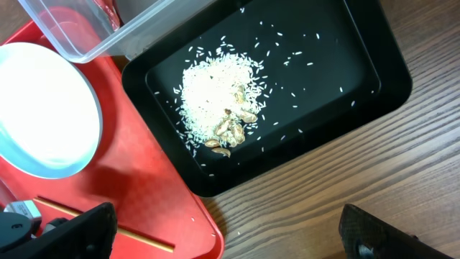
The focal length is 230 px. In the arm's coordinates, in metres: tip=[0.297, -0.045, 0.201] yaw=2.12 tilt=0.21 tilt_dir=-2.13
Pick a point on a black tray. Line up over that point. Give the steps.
Black tray: pixel (355, 57)
Where the gripper would land: (243, 117)
Offset right in the picture ≈ 0.125 m
Offset up in the picture ≈ 0.074 m
Picture right, in the arm's axes = (cos(yaw), sin(yaw)) = (cos(2.12), sin(2.12)) = (-0.522, 0.853)
Picture up, in the arm's axes = (-sin(yaw), cos(yaw)) = (-0.853, -0.522)
Move = offset right × picture right + offset up × picture up = 0.125 × (-0.522, 0.853) + 0.074 × (-0.853, -0.522) = (-0.128, 0.068) m
New position = tip + move = (0.297, -0.045) + (-0.128, 0.068) = (0.169, 0.023) m
Length of the move = √((-0.128)² + 0.068²) = 0.145 m
Already lined up (within 0.02 m)? 0.145 ≥ 0.02, so no
